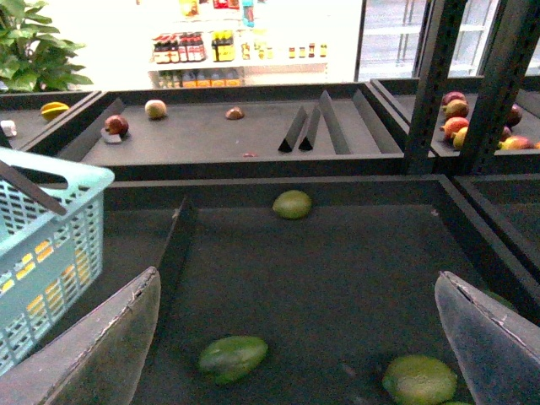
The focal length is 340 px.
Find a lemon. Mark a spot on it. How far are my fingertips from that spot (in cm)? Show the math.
Where the fingertips would meet: at (296, 281), depth: about 10.0 cm
Lemon: at (293, 204), depth: about 77.7 cm
Ahead = object depth - fingertip depth = 77.7 - 10.0 = 67.7 cm
Right of the fingertips: about 4.4 cm
Down from the fingertips: about -2.7 cm
Straight-line distance = sqrt(ahead^2 + right^2 + down^2) = sqrt(67.7^2 + 4.4^2 + (-2.7)^2) = 67.9 cm
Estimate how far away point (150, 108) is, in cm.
131.1
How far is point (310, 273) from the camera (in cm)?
65.6
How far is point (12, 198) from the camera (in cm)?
54.3
